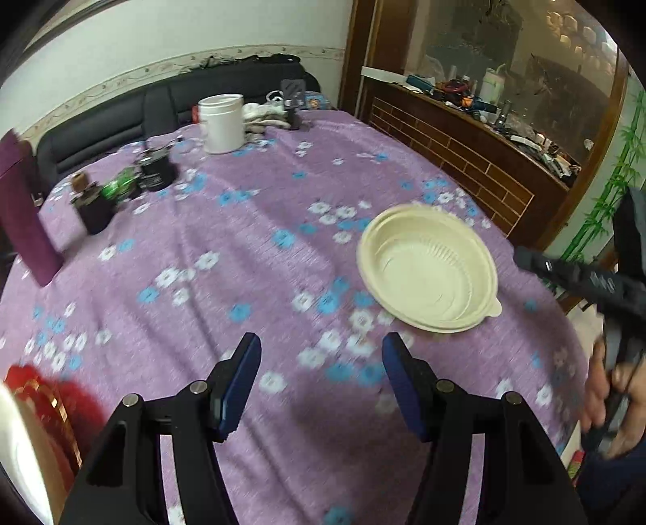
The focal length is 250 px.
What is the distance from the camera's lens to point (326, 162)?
403 millimetres

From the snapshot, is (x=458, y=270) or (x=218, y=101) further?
(x=218, y=101)

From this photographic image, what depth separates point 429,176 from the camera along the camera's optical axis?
387 millimetres

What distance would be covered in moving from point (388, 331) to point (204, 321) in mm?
170

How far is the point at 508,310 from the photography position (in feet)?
0.800

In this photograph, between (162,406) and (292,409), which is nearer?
(162,406)

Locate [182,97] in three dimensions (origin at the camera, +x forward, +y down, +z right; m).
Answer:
(0.921, -0.931, -0.749)

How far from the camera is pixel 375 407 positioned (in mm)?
174

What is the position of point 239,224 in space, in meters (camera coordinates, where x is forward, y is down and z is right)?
(0.281, -0.056, -0.099)

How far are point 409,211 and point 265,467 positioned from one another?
0.278 metres

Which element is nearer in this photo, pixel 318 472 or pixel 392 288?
pixel 318 472

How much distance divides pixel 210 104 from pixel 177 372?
1.352 ft

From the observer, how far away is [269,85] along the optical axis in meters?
1.119

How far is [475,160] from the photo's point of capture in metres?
0.754

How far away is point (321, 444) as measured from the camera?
0.153 metres

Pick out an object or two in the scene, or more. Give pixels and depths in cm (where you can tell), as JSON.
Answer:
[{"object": "bowl", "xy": [428, 267], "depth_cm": 24.8}, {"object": "purple flowered tablecloth", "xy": [242, 263], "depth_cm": 25.1}, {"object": "brick-patterned cabinet", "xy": [464, 162], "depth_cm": 79.8}, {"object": "red plate", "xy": [36, 396]}]

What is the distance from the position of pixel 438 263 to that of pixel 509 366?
0.476 ft

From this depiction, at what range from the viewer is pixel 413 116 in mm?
917
